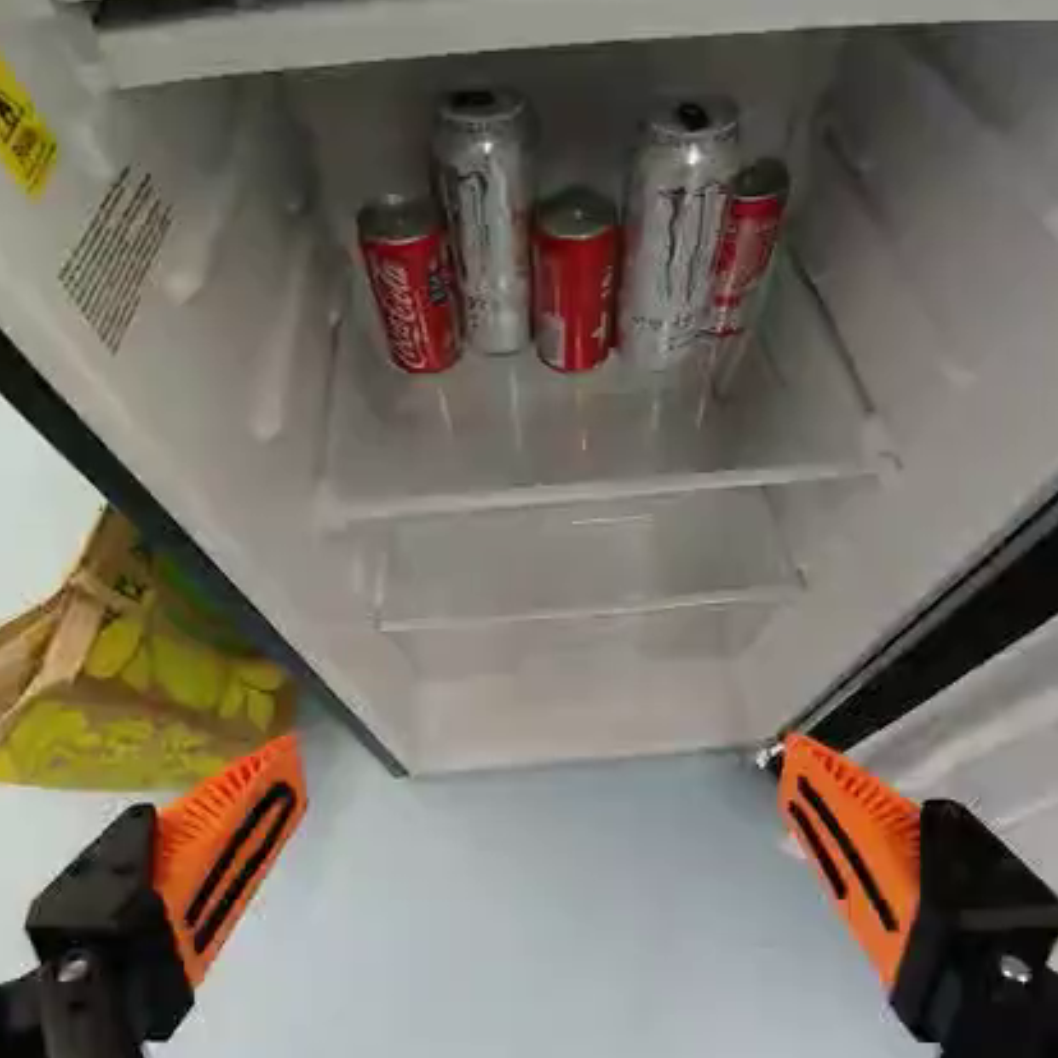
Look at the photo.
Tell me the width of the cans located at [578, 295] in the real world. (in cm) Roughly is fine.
5
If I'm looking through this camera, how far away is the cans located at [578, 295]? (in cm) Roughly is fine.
41
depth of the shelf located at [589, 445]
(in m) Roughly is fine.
0.59
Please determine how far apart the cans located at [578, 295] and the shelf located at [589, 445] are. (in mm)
193
